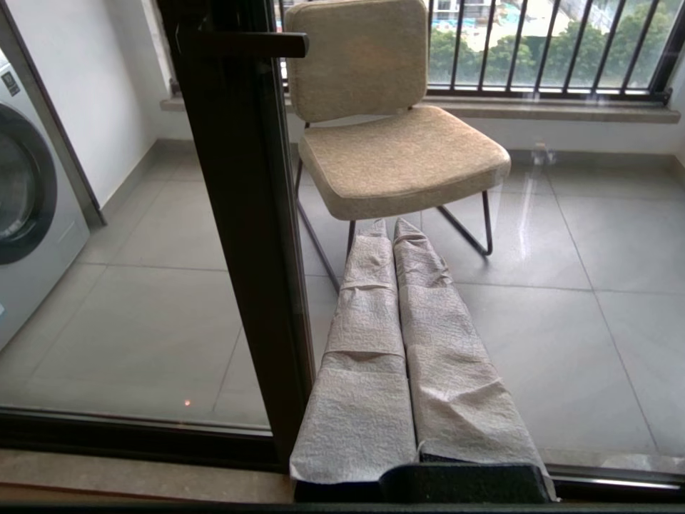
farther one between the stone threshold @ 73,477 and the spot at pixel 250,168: The stone threshold @ 73,477.
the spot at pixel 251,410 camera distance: 1292 mm.
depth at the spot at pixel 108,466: 1159 mm.
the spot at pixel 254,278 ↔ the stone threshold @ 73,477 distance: 873 mm.
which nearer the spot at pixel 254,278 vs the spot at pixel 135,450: The spot at pixel 254,278.
